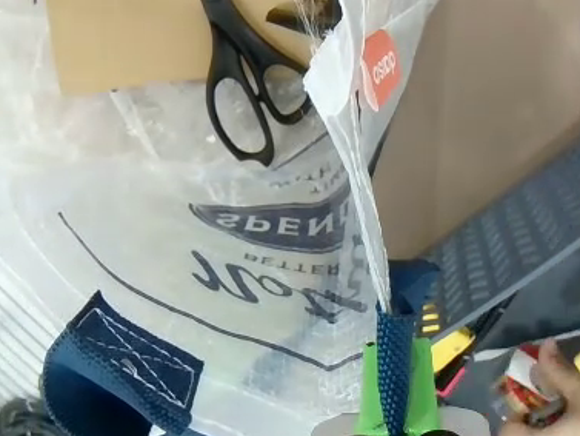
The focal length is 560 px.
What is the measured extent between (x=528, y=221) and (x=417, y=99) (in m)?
0.113

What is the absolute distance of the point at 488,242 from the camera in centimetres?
33.8

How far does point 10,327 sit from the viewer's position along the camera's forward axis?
0.733m

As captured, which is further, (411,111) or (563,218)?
(411,111)

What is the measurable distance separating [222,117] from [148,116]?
2.48 inches

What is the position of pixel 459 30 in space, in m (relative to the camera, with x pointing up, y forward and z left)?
(0.126, 0.346, -0.110)

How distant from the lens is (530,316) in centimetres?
41.7

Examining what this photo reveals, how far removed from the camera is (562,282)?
1.311ft

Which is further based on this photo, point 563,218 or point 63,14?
point 63,14

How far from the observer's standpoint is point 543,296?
1.336 ft

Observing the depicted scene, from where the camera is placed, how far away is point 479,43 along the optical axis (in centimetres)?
34.7

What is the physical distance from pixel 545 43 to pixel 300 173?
0.191 meters

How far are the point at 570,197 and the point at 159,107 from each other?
0.285m

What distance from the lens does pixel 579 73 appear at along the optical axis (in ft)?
1.118

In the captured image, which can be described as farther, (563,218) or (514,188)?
(514,188)

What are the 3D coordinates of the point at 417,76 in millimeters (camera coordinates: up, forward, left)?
(96, 363, -85)

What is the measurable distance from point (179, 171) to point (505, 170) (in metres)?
0.238

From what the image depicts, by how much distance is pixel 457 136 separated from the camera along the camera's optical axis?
1.232ft

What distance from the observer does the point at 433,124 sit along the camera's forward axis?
375mm

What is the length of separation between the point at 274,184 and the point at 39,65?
0.213 m

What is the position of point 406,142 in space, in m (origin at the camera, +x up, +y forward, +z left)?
(0.053, 0.383, -0.081)
